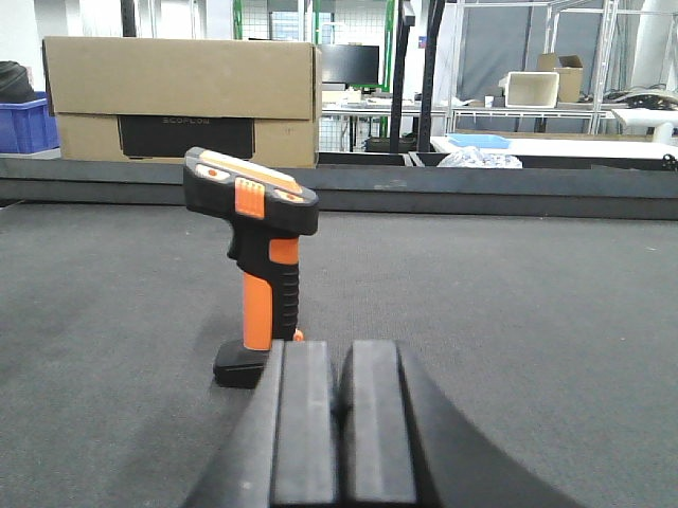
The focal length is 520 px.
Give me the longest visible dimension of the package at [132, 100]. Roughly is fine. Answer in a sentence.

The overall length of the package at [132, 100] works out to 0.5 metres.

Depth estimate for the package at [132, 100], please. Roughly is fine. Answer in a sentence.

From the viewpoint of this photo, the package at [132, 100] is 1.0 metres away.

From this photo, how wide is the package at [132, 100]? Roughly is fine. Answer in a sentence.

The estimated width of the package at [132, 100] is 0.2 metres.

depth from camera for the blue bin at [27, 124]
Roughly is fine. Answer in a sentence.

The distance from the camera to the blue bin at [27, 124] comes out to 1.8 metres.

Based on this photo, what's the distance between the package at [132, 100] and the blue bin at [27, 124]? Roughly is fine. Answer in a sentence.

The package at [132, 100] and the blue bin at [27, 124] sit about 1.0 metres from each other.

